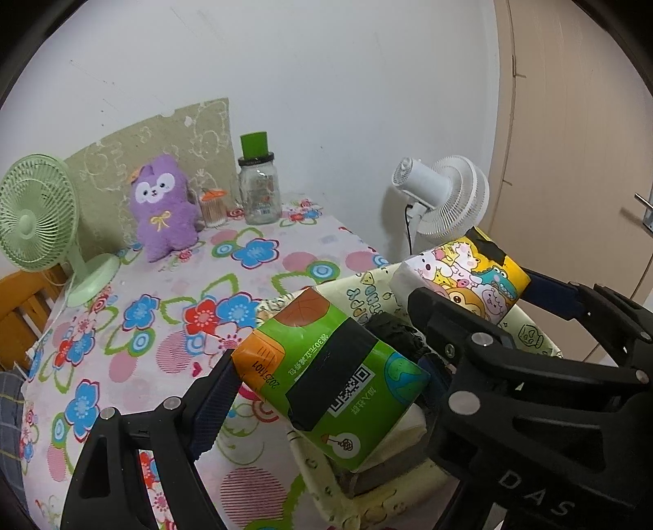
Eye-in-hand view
Relative to the camera, is the spot at column 421, row 146 farther off than the green pack located at column 330, row 379? Reply YES or NO.
Answer:
YES
Could you work out the distance between the green pack located at column 330, row 379 and the spot at column 177, row 196?
Answer:
Around 19.1 in, point to point.
In this picture, how far from the camera is the spot at column 242, row 217?
Answer:
I'd estimate 20.9 in.
Estimate how far from the lens the spot at column 179, row 112 is.
Answer:
It's roughly 15.0 in from the lens.
From the camera, how far is the spot at column 157, row 240?
Answer:
15.6 in or so.
